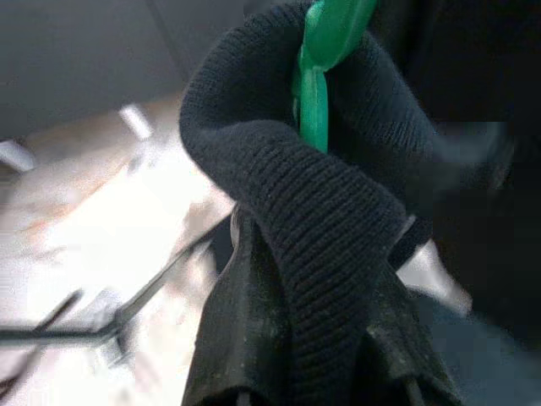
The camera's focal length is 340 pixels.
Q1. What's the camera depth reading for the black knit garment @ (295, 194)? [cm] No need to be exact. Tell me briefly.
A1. Its depth is about 6 cm.

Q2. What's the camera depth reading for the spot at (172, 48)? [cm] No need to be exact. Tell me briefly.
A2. Its depth is about 69 cm.

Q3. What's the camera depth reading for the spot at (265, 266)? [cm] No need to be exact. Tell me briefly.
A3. Its depth is about 6 cm.

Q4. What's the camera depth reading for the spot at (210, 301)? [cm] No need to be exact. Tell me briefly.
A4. Its depth is about 7 cm.

